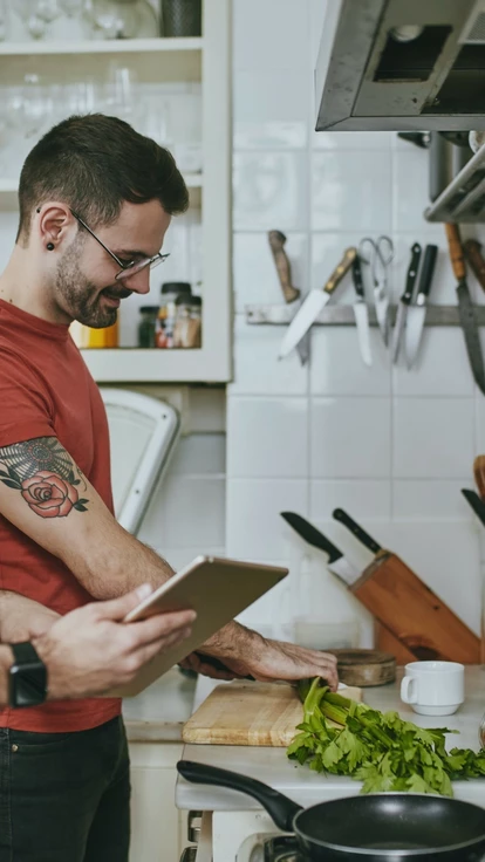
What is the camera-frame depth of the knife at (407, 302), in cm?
199.4
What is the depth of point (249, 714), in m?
1.310
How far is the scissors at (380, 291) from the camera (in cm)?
201.0
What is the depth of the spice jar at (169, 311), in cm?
200.6
